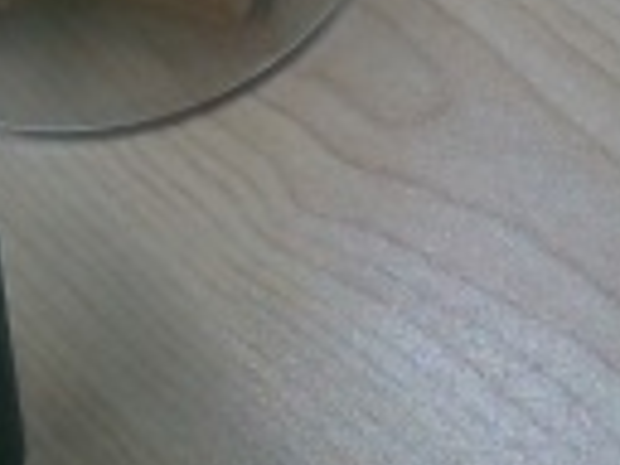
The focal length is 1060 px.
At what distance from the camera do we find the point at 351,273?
0.343 feet

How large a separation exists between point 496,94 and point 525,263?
0.020 metres

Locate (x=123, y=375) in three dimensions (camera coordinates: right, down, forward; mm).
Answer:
(-17, 13, 103)

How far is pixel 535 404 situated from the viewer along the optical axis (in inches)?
3.82

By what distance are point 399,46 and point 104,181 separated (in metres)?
0.035

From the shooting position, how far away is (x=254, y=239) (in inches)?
4.23

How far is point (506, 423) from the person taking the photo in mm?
97

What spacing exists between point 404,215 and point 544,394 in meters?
0.023

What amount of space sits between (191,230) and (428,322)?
1.02 inches

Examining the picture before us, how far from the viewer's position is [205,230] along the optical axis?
0.356 feet

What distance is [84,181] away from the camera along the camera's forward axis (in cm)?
11.2

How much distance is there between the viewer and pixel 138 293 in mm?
106

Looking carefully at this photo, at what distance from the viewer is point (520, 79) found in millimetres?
112

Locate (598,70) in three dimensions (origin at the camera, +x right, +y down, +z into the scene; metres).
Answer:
(0.031, -0.018, 0.111)

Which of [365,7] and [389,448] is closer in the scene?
[389,448]

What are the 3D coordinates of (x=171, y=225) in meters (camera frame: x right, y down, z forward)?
(-0.014, -0.001, 0.109)

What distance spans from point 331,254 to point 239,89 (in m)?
0.022

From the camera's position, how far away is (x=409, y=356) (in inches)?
3.95

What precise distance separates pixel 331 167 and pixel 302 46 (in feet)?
0.051
